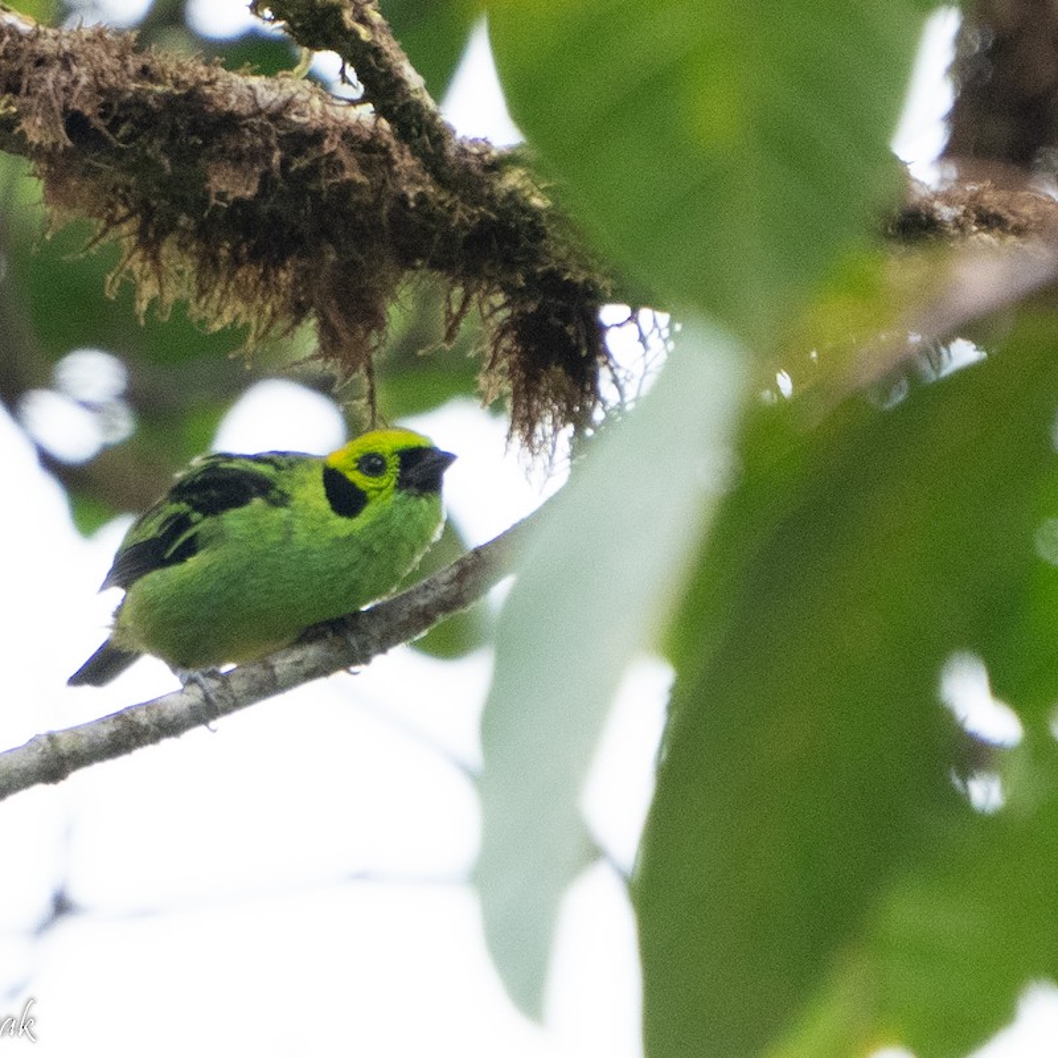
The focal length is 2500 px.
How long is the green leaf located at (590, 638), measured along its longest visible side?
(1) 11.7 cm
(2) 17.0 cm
(2)
